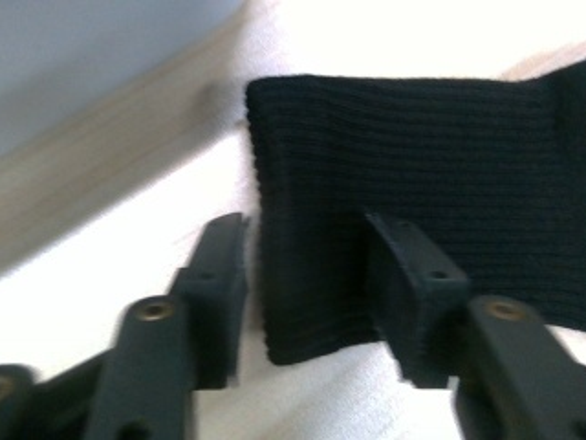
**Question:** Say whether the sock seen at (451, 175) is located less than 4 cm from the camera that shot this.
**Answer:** No

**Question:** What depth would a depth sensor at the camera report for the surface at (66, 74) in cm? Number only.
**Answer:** 10.2

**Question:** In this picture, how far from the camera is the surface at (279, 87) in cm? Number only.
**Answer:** 9.3

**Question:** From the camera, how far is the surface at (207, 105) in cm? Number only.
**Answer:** 11.2

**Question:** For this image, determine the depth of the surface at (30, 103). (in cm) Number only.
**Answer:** 9.9

